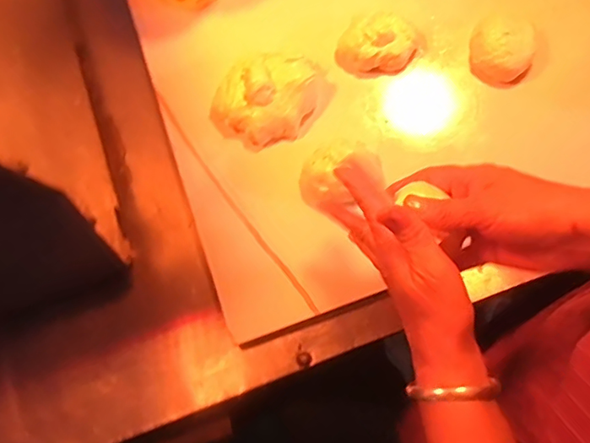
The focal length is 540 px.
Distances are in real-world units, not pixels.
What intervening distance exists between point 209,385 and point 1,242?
0.237m

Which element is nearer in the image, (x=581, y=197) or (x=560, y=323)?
(x=581, y=197)

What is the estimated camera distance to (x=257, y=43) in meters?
0.575

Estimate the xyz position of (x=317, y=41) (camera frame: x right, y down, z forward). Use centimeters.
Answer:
(2.6, -19.7, 58.5)

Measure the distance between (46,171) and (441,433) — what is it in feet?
1.081

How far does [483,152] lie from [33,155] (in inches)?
15.46

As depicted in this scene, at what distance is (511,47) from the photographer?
0.484m

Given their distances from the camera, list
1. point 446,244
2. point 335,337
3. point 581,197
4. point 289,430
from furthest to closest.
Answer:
point 289,430 → point 335,337 → point 446,244 → point 581,197

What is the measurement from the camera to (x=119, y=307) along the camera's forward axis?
1.759 feet

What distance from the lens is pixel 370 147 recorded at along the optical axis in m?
0.511

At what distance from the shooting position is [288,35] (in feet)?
1.910

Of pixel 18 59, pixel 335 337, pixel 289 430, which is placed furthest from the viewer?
pixel 289 430

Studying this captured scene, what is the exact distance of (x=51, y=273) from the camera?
54.2 centimetres

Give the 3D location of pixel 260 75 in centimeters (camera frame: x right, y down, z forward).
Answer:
(-3.0, -13.4, 49.4)

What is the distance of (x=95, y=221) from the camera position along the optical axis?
462mm

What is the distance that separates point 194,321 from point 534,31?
42.7cm

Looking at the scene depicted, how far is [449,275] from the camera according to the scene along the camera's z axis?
0.332 metres

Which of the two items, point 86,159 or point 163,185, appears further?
point 163,185

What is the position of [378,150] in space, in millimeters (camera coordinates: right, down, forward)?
(81, -68, 512)

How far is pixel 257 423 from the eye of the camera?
122.3cm

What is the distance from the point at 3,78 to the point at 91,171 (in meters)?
0.115

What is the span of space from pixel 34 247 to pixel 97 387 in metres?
0.145

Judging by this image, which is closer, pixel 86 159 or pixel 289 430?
pixel 86 159
